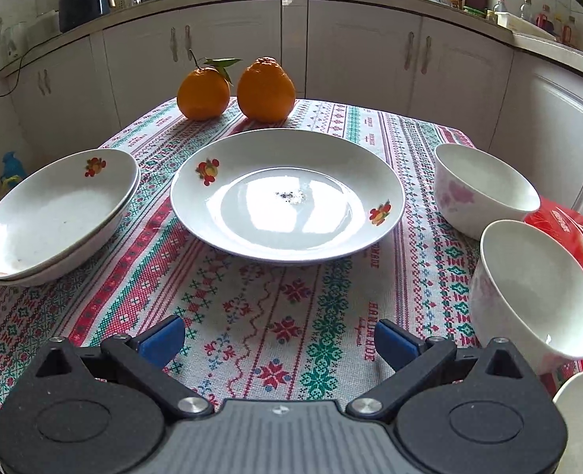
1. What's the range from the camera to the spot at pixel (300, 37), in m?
0.831 m
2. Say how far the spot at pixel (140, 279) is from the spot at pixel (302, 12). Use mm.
979 mm
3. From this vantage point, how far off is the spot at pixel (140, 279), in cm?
18.3 cm
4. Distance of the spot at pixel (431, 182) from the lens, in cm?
29.7 cm
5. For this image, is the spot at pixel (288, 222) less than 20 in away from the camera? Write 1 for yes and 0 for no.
1
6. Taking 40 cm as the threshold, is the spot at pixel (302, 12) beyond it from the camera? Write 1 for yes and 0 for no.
1
